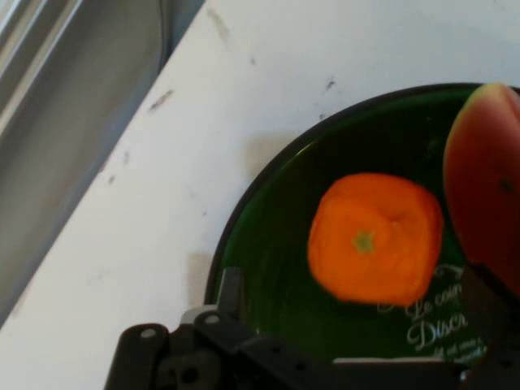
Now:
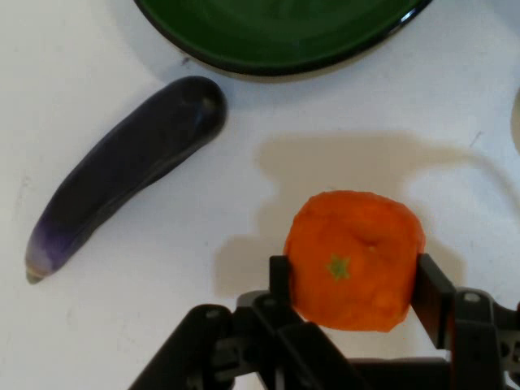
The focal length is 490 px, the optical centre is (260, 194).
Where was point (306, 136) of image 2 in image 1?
out of view
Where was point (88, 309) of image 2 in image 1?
out of view
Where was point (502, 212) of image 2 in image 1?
out of view
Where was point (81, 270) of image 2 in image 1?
out of view
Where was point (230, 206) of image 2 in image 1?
out of view
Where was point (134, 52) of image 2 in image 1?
out of view
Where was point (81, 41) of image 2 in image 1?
out of view
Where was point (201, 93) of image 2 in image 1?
out of view
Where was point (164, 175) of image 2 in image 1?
out of view
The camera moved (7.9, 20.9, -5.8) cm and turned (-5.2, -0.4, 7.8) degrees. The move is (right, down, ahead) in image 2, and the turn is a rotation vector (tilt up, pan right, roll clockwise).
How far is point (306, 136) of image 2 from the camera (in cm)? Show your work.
Same point in image 1: out of view, so can't triangulate
Depth ≈ 28.7 cm
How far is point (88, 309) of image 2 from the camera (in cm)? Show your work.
Same point in image 1: out of view, so can't triangulate
Depth ≈ 33.5 cm
